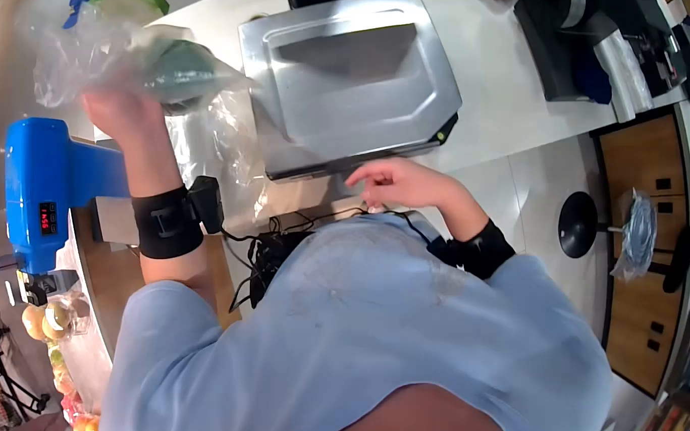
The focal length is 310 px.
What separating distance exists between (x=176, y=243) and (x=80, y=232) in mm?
448

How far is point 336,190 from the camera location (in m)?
0.636

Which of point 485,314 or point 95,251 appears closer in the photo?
point 485,314

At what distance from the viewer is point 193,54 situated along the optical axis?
0.970 feet

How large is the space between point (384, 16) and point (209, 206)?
441 millimetres

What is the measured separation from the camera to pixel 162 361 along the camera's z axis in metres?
0.208

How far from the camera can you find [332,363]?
212 mm

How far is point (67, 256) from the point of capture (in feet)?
1.659

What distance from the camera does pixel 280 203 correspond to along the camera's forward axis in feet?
2.042

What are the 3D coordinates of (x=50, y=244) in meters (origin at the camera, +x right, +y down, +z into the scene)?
(-0.440, 0.058, 0.313)

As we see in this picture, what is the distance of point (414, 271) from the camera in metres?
0.329

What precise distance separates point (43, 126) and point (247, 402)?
463mm

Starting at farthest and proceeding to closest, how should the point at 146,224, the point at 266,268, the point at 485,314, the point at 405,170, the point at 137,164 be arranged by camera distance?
the point at 266,268, the point at 405,170, the point at 146,224, the point at 137,164, the point at 485,314

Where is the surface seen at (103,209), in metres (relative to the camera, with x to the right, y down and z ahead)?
(-0.575, -0.003, 0.586)

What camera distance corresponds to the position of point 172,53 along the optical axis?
0.284 meters

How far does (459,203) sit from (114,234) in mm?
735

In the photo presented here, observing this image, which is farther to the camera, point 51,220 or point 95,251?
point 95,251

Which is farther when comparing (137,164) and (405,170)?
(405,170)

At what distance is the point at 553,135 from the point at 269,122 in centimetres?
68.6

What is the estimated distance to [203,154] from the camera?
0.556 meters

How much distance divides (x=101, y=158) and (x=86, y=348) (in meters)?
0.522

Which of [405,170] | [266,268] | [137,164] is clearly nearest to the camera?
[137,164]

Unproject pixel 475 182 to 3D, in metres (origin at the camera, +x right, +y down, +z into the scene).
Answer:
(0.634, -0.145, 1.400)
